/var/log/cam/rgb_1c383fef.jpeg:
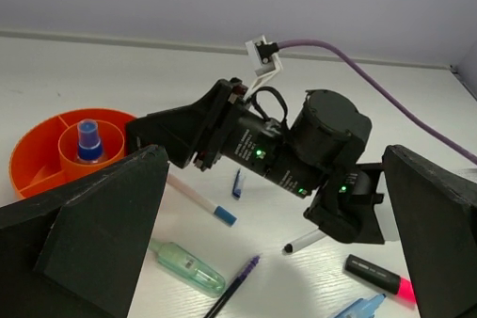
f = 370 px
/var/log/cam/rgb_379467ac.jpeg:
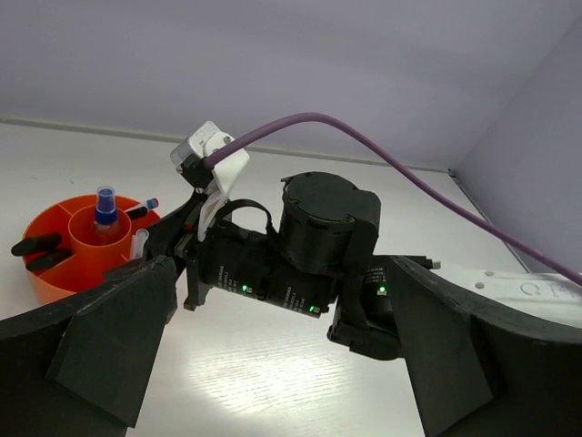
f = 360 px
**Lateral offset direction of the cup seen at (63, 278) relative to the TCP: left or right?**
left

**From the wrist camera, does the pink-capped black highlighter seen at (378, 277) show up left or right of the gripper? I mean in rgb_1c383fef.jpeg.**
right

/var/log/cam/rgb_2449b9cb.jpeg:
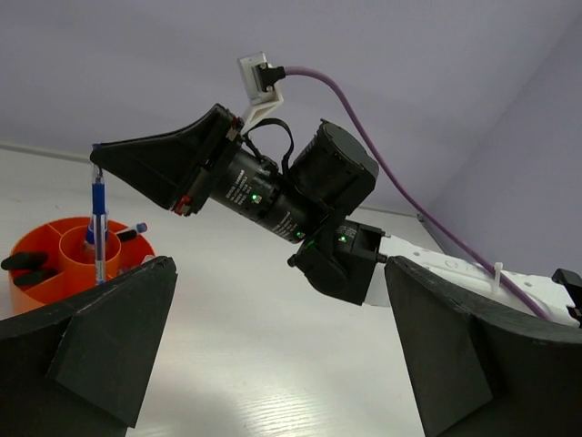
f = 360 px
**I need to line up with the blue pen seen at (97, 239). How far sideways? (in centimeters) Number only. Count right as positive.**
-17.4

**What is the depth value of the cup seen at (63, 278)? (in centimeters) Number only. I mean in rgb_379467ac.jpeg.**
36.5

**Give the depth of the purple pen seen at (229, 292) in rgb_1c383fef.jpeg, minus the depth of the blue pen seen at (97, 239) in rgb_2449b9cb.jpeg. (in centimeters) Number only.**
9.5

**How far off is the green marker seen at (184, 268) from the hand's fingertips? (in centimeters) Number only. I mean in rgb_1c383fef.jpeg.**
33.3

